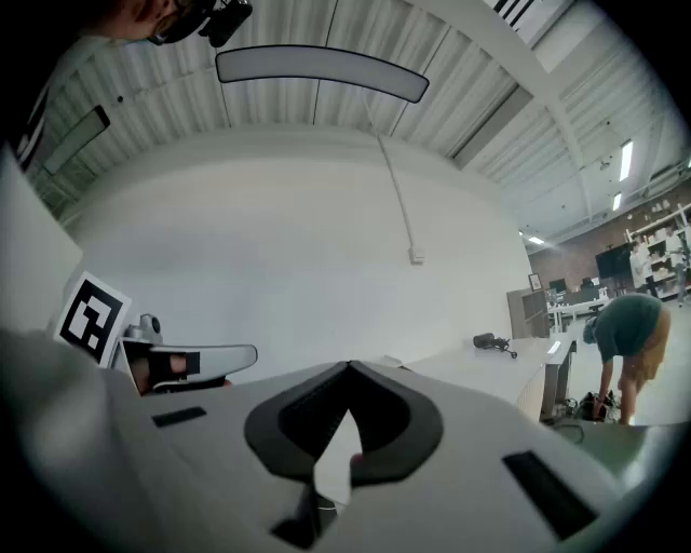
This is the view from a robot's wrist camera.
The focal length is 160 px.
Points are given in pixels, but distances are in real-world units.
The distance separating point (219, 373) and point (419, 146) is roughly 2.062 meters.
From the lens, point (224, 363) is about 0.112 meters away.
The straight-line distance between point (472, 191) and point (358, 256) is 1.580 meters.
A string stretched from point (459, 349) to point (224, 363) would measure 1.167 meters.
